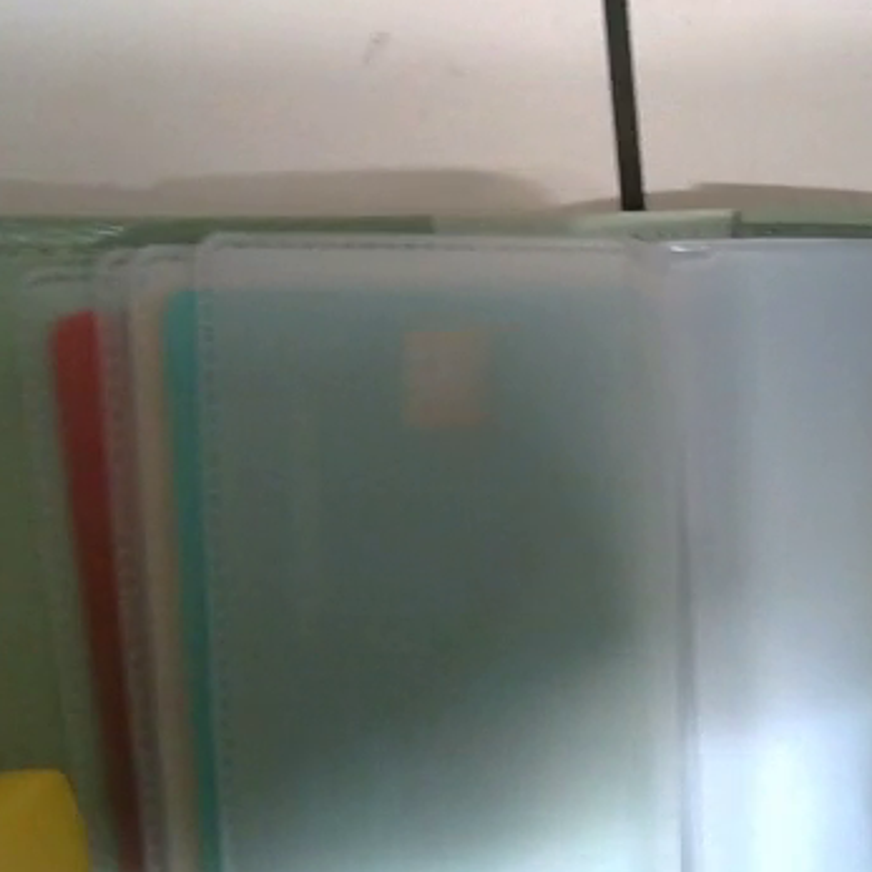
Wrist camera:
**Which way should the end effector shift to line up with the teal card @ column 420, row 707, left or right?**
Left.

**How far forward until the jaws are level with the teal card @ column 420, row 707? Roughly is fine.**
0.02m.

